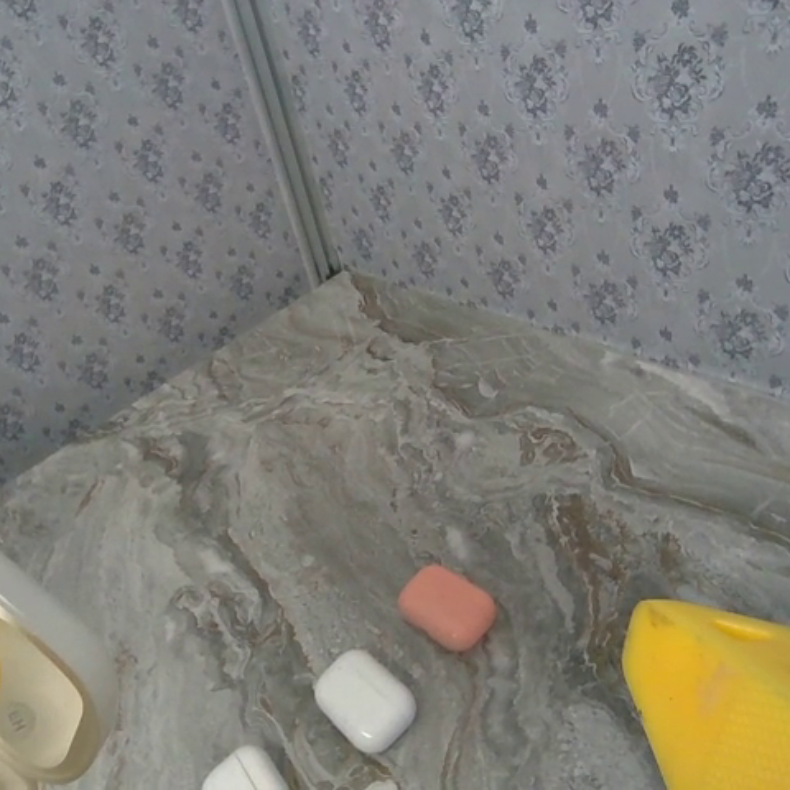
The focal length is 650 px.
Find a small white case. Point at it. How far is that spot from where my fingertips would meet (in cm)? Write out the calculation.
Where the fingertips would meet: pixel (311, 638), depth ≈ 9.4 cm
Small white case: pixel (361, 698), depth ≈ 37.6 cm
Forward = object depth − fingertip depth = 37.6 − 9.4 = 28.2 cm
Right of the fingertips ≈ 3.2 cm
Down from the fingertips ≈ 14.3 cm
Straight-line distance = √(forward² + right² + down²) = √(28.2² + 3.2² + 14.3²) = 31.8 cm
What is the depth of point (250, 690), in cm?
42.4
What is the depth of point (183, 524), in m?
0.57
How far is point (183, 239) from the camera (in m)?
0.81
